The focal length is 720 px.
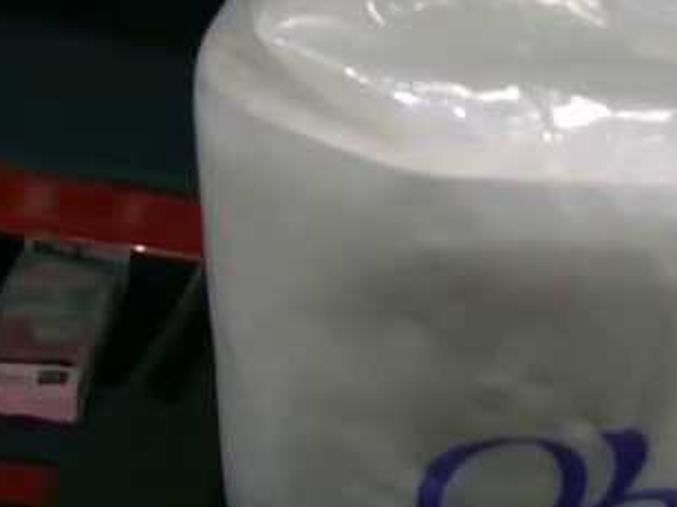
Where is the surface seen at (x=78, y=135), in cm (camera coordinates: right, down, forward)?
(-15.3, -7.1, 45.1)

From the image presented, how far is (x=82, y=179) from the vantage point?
16.87 inches

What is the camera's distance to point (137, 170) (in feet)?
1.425

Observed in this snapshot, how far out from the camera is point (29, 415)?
774mm

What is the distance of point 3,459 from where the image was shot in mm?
758

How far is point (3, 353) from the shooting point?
78.9cm

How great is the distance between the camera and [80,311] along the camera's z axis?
2.715 feet

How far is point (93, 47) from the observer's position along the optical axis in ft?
1.695

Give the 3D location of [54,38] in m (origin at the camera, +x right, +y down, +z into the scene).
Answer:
(-0.195, -0.150, 0.520)

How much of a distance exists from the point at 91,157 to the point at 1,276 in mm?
506

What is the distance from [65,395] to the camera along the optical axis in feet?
2.511

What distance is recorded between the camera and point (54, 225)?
0.435 m

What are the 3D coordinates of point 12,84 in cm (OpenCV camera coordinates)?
(-20.4, -10.8, 48.1)
